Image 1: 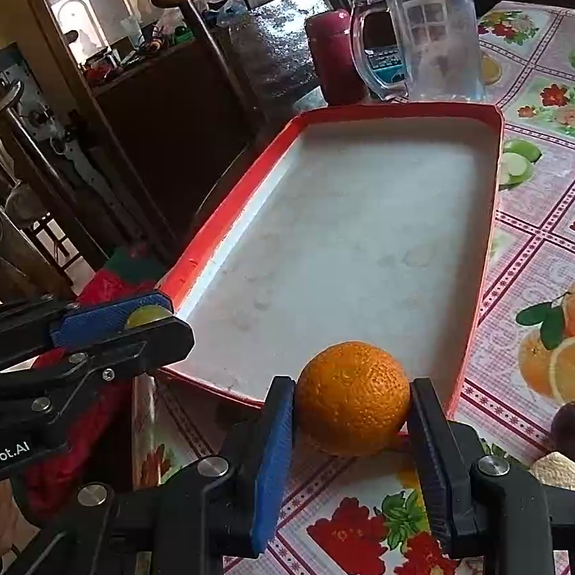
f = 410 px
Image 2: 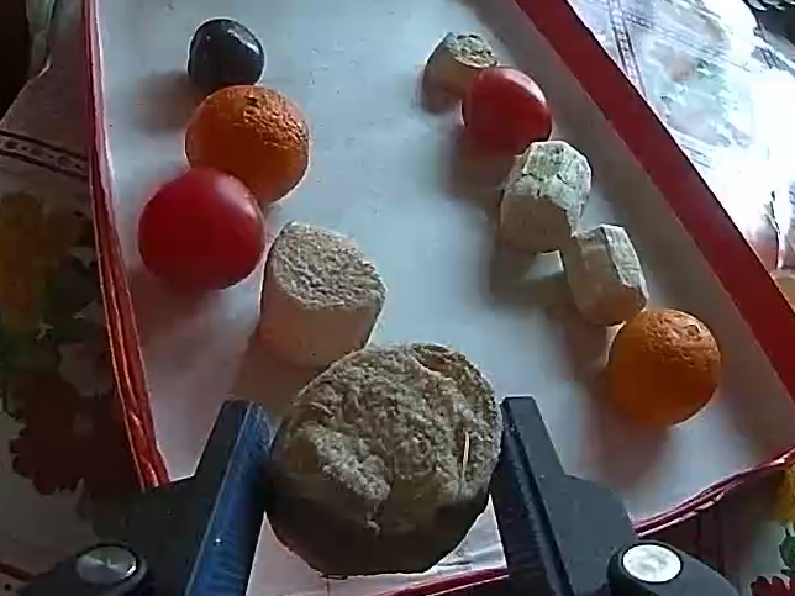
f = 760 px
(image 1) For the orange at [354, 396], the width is 3.2 centimeters.
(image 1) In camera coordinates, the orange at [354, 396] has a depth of 10.6 centimeters.
